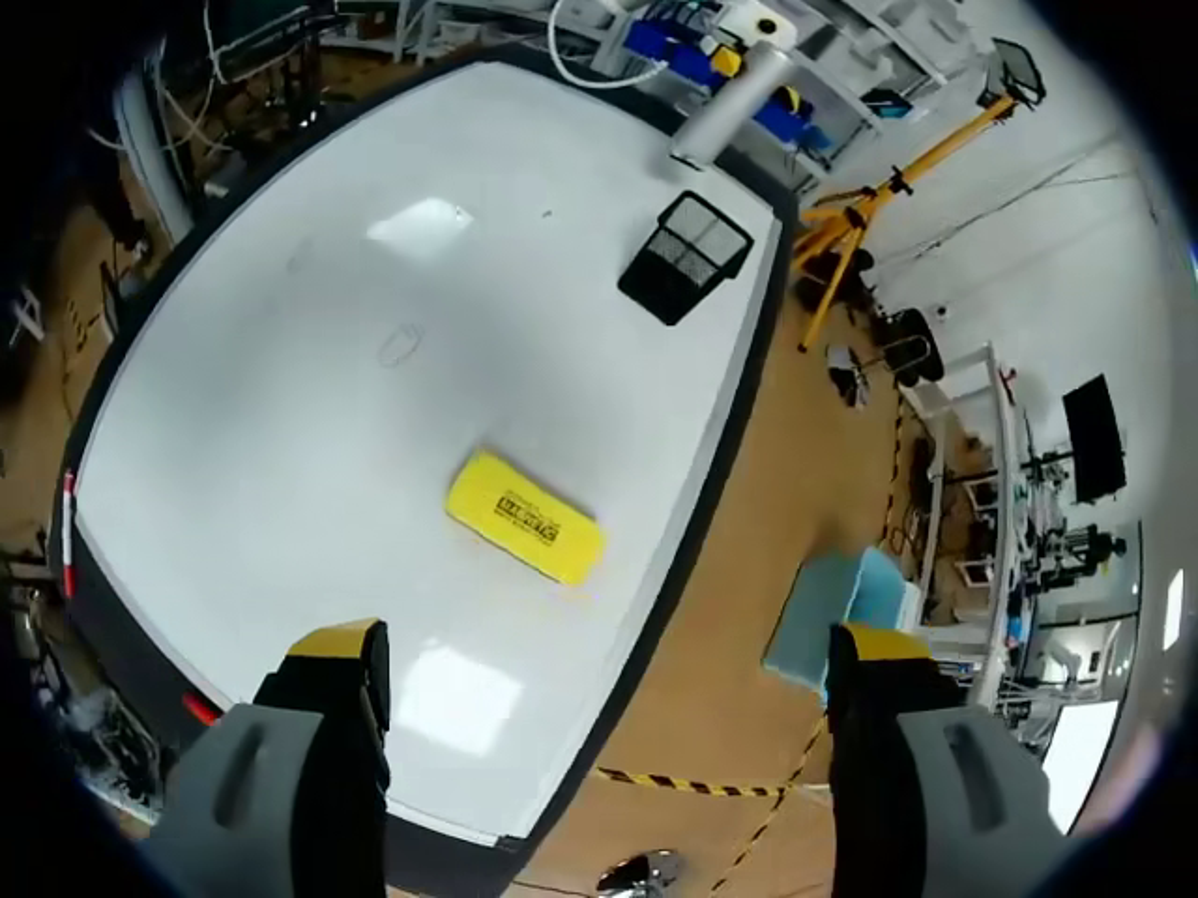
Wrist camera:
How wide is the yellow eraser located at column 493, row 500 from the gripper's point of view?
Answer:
5 centimeters
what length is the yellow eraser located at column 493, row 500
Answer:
11 centimeters
